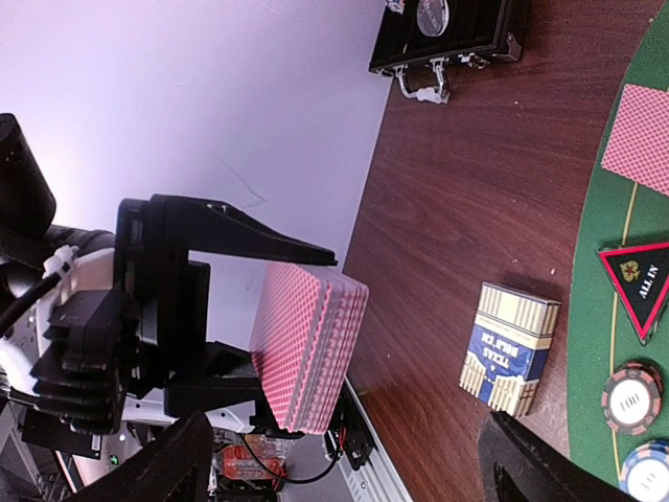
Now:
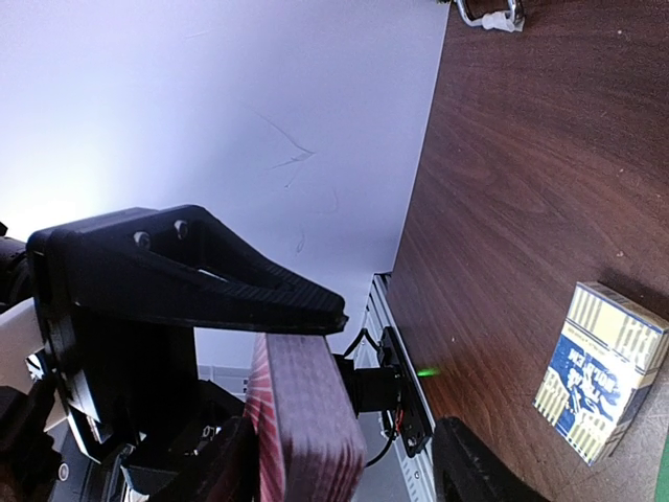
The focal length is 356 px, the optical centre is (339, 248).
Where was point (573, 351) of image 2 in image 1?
[484, 334]
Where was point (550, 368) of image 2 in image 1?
[469, 352]
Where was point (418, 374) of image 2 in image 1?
[358, 394]
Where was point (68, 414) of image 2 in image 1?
moved
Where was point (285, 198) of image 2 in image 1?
hidden
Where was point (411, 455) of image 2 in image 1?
[356, 468]
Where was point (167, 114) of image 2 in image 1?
[142, 153]
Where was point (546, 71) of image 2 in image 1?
[462, 133]
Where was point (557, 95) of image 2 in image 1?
[469, 151]
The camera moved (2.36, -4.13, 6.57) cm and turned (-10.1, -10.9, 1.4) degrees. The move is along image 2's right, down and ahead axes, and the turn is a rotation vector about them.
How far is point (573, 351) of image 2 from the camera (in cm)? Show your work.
In image 1: (484, 334)
Lens distortion: too large to triangulate
Depth ≈ 17.3 cm
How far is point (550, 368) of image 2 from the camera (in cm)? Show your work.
In image 1: (469, 352)
Lens distortion: too large to triangulate
Depth ≈ 19.1 cm
